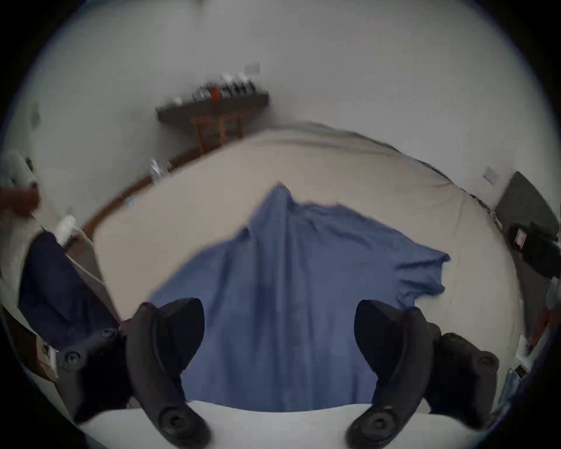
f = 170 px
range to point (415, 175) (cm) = 65.5
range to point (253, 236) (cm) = 31.0
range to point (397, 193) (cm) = 50.1
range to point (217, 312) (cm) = 20.9
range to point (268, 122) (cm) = 135.8
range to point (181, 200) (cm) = 37.6
